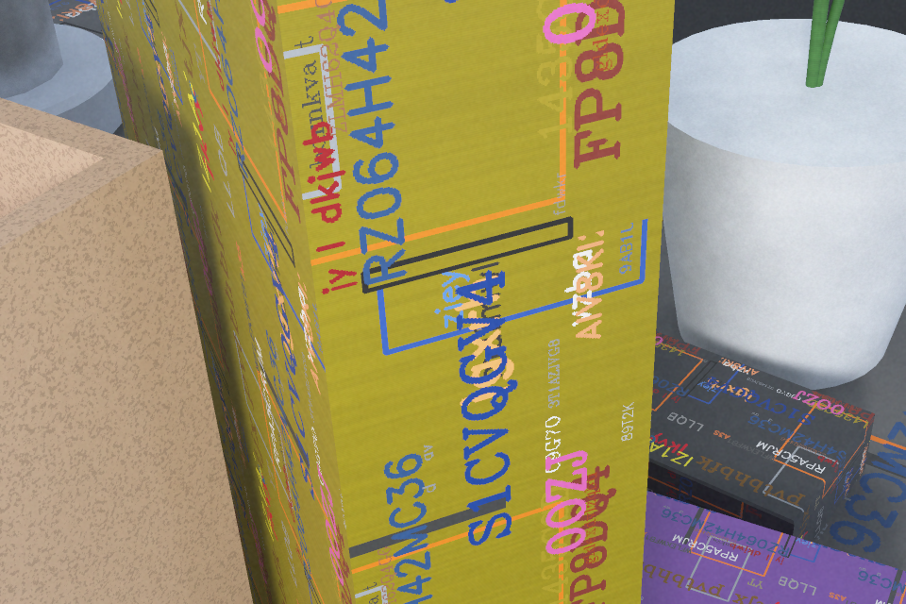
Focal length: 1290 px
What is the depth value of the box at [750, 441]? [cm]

44.2 cm

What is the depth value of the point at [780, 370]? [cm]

49.9 cm

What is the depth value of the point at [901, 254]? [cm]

46.4 cm

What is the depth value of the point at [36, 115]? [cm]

24.0 cm

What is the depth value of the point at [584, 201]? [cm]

18.0 cm

